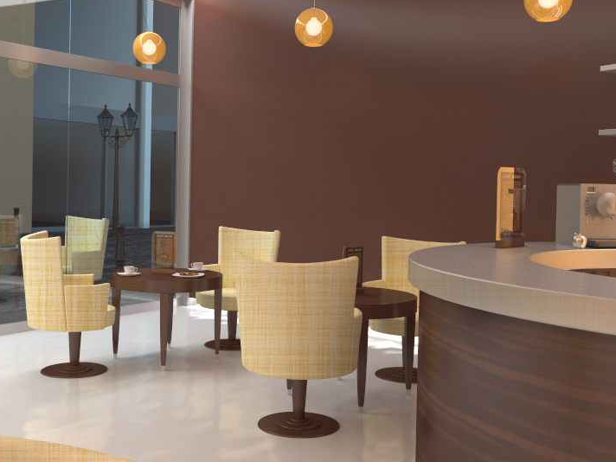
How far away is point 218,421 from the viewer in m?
4.55

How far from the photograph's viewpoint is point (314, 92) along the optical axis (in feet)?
25.4

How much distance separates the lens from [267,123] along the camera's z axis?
809 centimetres

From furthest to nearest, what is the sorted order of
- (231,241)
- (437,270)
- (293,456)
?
(231,241)
(293,456)
(437,270)

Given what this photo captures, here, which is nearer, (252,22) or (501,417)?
(501,417)

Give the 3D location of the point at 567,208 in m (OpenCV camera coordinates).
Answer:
(1.44, -0.12, 4.30)

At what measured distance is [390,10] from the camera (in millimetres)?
7147

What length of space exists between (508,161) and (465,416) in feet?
13.1

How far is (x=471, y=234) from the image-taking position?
6.65m

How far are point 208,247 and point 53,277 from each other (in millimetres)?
3423

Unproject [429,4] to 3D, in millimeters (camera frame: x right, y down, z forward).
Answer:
(1093, -2036, 6868)

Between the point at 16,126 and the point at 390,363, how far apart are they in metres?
3.93

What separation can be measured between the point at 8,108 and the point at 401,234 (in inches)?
148

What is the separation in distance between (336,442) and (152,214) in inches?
186

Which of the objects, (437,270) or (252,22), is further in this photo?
(252,22)

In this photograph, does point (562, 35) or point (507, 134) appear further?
point (507, 134)

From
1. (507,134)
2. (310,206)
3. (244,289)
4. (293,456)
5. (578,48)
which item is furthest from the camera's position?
(310,206)

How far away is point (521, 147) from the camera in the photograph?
20.5 ft

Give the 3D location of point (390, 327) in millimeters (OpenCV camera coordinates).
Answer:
(589, 688, 5548)

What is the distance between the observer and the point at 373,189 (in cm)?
734

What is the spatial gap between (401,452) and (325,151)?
13.4 feet

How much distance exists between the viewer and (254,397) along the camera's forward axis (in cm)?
509

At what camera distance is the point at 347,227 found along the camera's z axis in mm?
7545
